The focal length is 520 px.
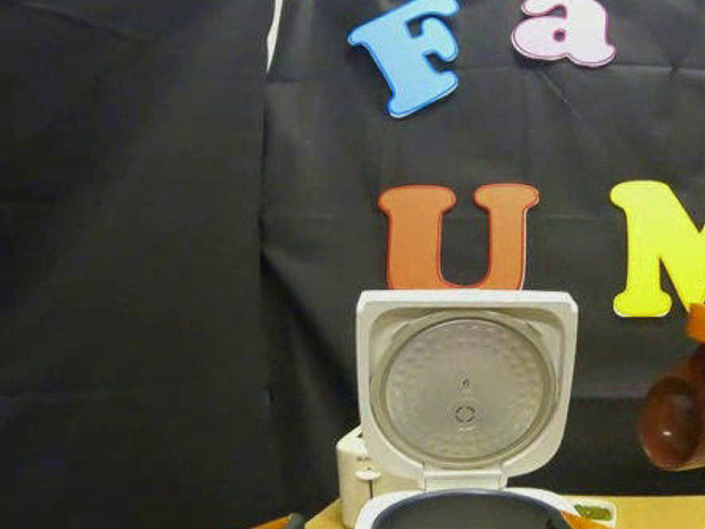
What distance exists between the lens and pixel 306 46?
43.62 inches

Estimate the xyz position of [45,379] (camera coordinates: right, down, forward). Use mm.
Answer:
(-512, 192, 694)

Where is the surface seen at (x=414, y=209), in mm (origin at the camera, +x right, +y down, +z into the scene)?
(119, -122, 979)

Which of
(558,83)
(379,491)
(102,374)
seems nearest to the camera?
(379,491)

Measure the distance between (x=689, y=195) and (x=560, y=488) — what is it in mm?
672

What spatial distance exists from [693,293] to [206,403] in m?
0.934

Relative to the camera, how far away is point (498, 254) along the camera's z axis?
35.71 inches

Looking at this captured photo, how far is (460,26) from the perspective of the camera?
1.005 meters

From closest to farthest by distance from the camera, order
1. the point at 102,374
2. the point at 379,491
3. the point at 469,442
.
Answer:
1. the point at 469,442
2. the point at 379,491
3. the point at 102,374

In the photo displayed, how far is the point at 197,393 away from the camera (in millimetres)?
899

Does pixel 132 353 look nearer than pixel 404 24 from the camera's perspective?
Yes

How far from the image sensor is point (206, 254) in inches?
37.46

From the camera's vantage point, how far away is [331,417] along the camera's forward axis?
0.988m

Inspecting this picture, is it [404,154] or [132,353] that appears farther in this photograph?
[404,154]

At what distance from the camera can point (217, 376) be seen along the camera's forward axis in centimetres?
93.8

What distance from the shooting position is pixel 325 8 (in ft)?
3.679

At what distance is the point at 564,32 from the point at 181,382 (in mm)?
1105

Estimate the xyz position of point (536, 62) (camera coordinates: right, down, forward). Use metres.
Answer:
(0.363, -0.493, 0.935)

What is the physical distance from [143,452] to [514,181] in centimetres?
89.4

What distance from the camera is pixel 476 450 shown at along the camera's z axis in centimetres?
48.7

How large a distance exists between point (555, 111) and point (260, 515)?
44.54 inches

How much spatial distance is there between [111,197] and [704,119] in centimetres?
110.4

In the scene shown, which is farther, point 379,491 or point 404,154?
point 404,154
